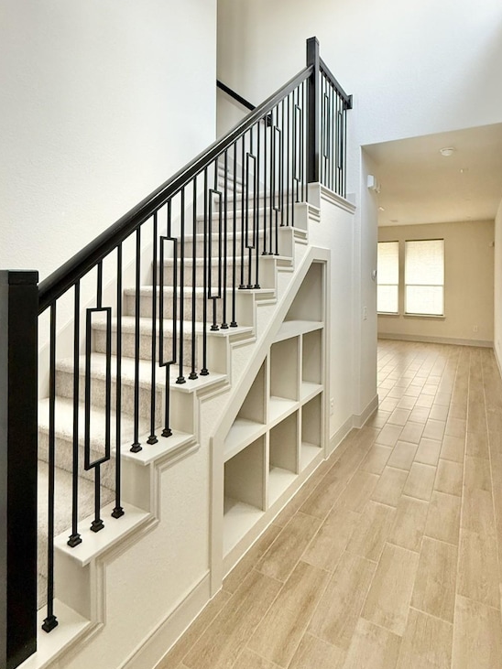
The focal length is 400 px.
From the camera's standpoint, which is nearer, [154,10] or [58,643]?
[58,643]

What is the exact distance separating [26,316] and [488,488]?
116 inches

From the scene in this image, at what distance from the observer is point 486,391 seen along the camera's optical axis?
5.08 m

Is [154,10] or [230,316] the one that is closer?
[230,316]

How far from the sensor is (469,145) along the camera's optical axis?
369 cm

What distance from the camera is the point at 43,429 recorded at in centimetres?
178

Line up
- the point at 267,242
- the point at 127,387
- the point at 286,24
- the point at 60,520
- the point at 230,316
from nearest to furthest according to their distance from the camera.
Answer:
the point at 60,520
the point at 127,387
the point at 230,316
the point at 267,242
the point at 286,24

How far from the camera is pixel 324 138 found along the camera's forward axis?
3322mm

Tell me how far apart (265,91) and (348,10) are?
40.3 inches

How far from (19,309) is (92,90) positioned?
2.09 m

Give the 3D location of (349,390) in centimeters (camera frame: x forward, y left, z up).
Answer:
(379, -94, -54)

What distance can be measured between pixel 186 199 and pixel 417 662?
326cm

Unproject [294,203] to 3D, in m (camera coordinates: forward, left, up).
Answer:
(2.68, -0.29, 0.87)

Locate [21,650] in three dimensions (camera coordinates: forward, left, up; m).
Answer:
(1.01, 0.59, -0.81)

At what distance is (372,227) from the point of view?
419 cm

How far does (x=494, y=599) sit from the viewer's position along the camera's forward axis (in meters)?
1.71

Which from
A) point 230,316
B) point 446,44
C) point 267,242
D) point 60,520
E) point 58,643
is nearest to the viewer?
point 58,643

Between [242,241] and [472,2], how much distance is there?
3098 millimetres

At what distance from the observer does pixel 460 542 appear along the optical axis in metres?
2.11

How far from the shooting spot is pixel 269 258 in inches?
89.3

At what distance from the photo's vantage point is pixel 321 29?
3.99 m

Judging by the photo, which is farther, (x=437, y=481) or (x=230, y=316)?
(x=437, y=481)

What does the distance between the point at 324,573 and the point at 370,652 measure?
1.45 ft
